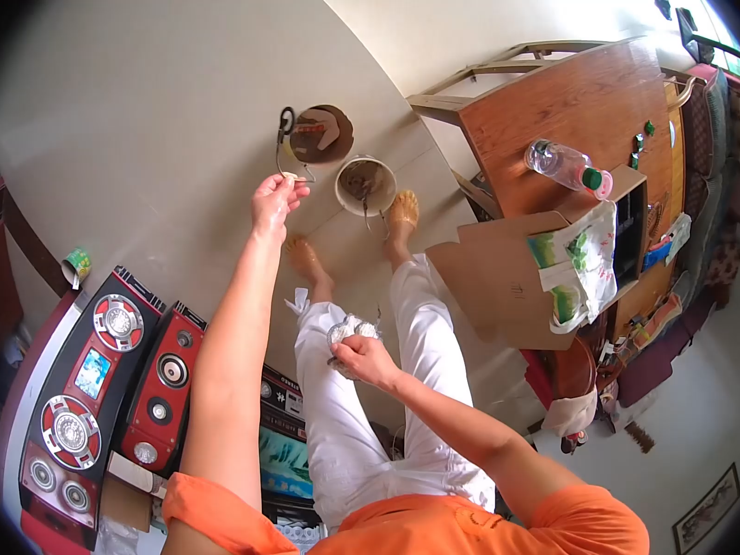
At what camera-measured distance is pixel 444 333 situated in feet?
1.823

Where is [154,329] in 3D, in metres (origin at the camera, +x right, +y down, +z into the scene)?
(-0.762, 0.182, 0.780)

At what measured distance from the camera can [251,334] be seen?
0.297 meters

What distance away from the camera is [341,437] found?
0.476 meters

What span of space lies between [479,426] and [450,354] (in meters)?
0.209

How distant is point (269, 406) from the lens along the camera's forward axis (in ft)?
3.432

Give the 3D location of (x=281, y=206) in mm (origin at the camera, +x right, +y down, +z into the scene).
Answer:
(-124, -98, 374)

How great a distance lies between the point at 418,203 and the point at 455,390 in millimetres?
545

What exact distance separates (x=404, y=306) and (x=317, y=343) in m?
0.211

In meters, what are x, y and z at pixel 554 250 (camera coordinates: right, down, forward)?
(0.360, -0.052, 0.470)

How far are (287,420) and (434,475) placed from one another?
0.840 m

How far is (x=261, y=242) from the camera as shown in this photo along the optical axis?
348 millimetres

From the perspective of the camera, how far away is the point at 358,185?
2.501 ft

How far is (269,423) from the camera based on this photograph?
39.10 inches

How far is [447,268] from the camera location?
66.1 cm

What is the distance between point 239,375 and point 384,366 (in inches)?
8.48

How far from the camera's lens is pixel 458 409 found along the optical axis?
358mm

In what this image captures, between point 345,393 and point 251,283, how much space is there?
13.33 inches
